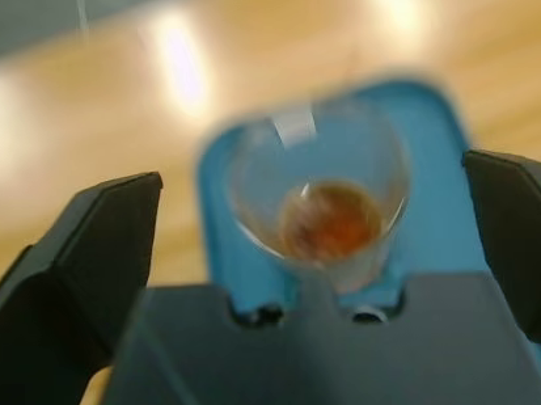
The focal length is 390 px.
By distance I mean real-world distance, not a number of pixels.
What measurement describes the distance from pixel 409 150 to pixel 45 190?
257 mm

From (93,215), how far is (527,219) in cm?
9.8

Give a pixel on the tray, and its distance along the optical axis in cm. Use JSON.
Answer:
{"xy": [436, 202], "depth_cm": 22.2}

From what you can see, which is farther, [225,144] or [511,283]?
[225,144]

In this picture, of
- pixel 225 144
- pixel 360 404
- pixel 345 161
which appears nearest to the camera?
pixel 360 404

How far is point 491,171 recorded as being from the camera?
0.321 feet

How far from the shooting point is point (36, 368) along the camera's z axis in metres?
0.076

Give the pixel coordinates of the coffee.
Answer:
[332, 222]

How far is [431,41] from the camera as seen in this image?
261 millimetres

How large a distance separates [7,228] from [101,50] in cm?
15.5

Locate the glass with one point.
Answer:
(318, 195)

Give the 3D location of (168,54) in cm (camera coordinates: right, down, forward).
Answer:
(-7.9, -11.6, 31.5)

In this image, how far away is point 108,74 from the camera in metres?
0.324

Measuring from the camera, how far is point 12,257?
28.6 cm

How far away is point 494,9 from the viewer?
10.12 inches

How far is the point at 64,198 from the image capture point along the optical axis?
29.2 centimetres

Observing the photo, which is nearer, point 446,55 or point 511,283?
point 511,283

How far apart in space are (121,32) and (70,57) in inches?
1.85

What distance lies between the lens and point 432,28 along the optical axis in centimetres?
26.5

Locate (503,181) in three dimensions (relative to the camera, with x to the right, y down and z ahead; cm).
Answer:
(5.9, -0.5, 9.3)
